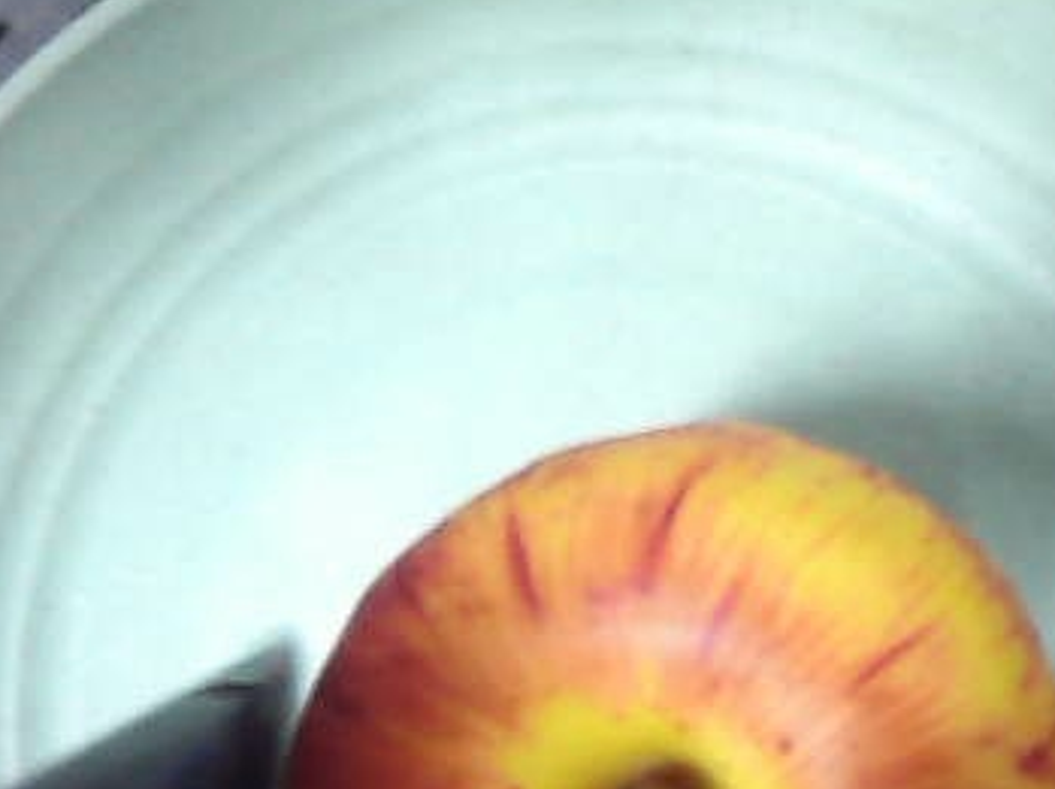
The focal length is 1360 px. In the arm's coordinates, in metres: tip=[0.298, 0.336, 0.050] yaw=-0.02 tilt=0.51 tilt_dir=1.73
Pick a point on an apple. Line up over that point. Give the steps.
Apple: at (696, 736)
Going straight down, the gripper lands at: (687, 676)
Error right in the picture ≈ 0.004 m
Error up in the picture ≈ -0.003 m
Picture right, in the arm's axes = (cos(yaw), sin(yaw)) = (cos(-0.02), sin(-0.02)) = (1.000, -0.020)
Picture up, in the arm's axes = (-sin(yaw), cos(yaw)) = (0.020, 1.000)
Move = error right × picture right + error up × picture up = 0.004 × (1.000, -0.020) + (-0.003) × (0.020, 1.000) = (0.004, -0.003) m
Goal = tip + move = (0.298, 0.336) + (0.004, -0.003) = (0.302, 0.333) m
Length of the move = √(0.004² + (-0.003)²) = 0.005 m
Already lined up (within 0.02 m)? 0.005 < 0.02, so yes
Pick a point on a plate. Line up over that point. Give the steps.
Plate: at (506, 152)
Going straight down, the gripper lands at: (687, 676)
Error right in the picture ≈ -0.026 m
Error up in the picture ≈ 0.063 m
Picture right, in the arm's axes = (cos(yaw), sin(yaw)) = (cos(-0.02), sin(-0.02)) = (1.000, -0.020)
Picture up, in the arm's axes = (-sin(yaw), cos(yaw)) = (0.020, 1.000)
Move = error right × picture right + error up × picture up = -0.026 × (1.000, -0.020) + 0.063 × (0.020, 1.000) = (-0.025, 0.064) m
Goal = tip + move = (0.298, 0.336) + (-0.025, 0.064) = (0.273, 0.400) m
Length of the move = √((-0.025)² + 0.064²) = 0.069 m
Already lined up (within 0.02 m)? 0.069 ≥ 0.02, so no
